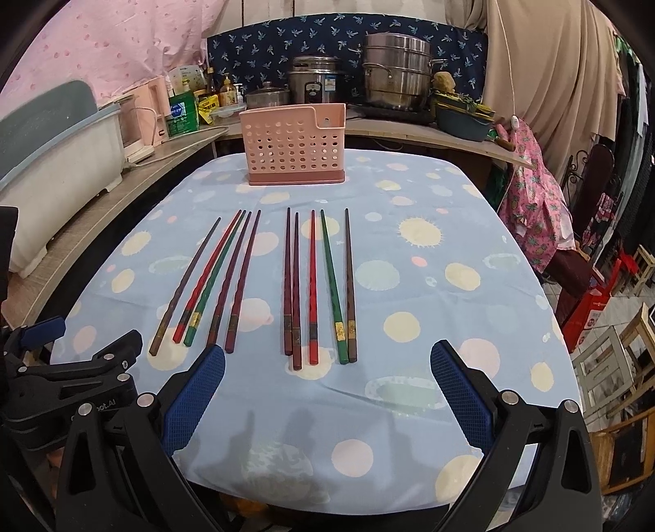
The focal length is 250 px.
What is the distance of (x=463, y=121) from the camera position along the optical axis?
66.1cm

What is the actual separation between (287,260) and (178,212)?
0.877 ft

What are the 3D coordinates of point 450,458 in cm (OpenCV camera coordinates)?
(9.2, 13.9, 13.8)

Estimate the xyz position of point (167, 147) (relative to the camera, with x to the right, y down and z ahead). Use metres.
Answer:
(-0.477, -0.375, 0.567)

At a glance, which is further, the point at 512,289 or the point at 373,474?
the point at 512,289

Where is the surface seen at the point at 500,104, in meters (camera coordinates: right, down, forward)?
(0.822, -0.817, 0.794)

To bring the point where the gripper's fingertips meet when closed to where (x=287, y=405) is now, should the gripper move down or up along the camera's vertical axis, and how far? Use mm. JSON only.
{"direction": "down", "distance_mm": 66}

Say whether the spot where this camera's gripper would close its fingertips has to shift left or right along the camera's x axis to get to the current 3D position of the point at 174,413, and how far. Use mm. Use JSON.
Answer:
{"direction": "left", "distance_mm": 51}

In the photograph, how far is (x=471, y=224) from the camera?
35.1 centimetres

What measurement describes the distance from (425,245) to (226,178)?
0.427m

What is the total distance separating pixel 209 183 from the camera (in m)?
0.477

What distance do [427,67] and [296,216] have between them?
0.849 meters

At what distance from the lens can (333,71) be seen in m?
0.778

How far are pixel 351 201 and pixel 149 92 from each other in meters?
0.765

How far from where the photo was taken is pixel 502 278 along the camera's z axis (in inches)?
10.50

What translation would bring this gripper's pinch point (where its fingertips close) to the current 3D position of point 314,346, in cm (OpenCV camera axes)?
(-1.4, 2.5, 8.3)

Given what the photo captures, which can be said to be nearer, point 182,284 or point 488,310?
point 488,310

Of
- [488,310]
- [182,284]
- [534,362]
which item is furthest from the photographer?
[182,284]

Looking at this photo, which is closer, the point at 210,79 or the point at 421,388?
the point at 421,388

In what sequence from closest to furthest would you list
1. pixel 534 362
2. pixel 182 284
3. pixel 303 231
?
pixel 534 362 → pixel 182 284 → pixel 303 231

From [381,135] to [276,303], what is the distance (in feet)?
2.099

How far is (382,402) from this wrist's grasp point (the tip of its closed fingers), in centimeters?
9.0

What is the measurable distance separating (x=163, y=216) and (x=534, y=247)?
1.211m

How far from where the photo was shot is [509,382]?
17.5 cm

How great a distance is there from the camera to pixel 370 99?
0.803 meters

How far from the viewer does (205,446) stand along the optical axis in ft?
0.483

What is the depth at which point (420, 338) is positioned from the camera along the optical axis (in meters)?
0.219
